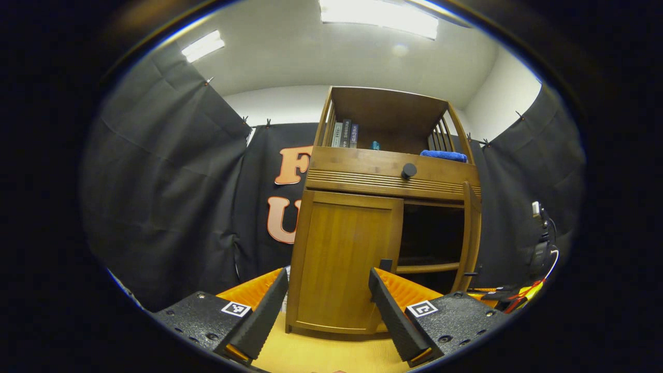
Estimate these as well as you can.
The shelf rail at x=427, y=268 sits 0.358 metres from the camera.
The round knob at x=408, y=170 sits 0.399 metres from the camera.
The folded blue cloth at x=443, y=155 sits 0.456 metres from the camera.
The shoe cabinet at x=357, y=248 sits 0.404 metres from the camera.
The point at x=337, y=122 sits 0.911 metres from the camera.
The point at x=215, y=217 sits 0.857 metres from the camera.
